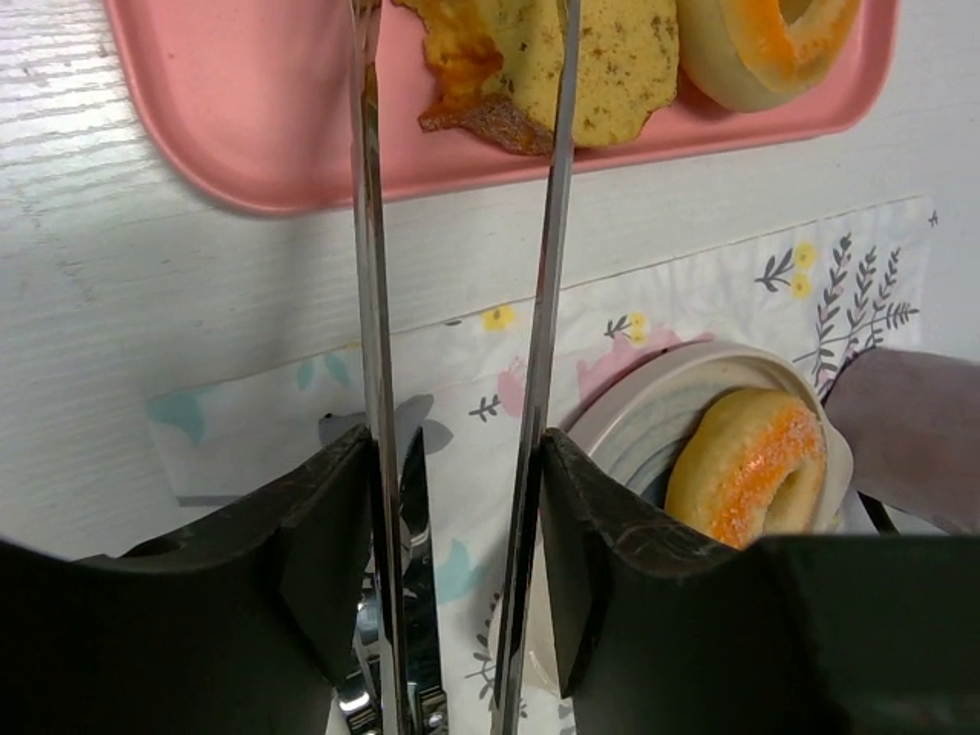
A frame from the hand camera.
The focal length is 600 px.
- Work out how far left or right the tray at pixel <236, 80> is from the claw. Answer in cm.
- Left by 6.2 cm.
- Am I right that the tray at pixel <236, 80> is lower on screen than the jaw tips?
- No.
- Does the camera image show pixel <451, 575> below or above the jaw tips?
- Below.
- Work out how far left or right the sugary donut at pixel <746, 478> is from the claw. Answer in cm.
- Right by 11.7 cm.
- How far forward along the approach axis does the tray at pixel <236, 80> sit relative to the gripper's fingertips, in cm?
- 8.4 cm.
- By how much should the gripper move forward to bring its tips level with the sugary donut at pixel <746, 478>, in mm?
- 43 mm.
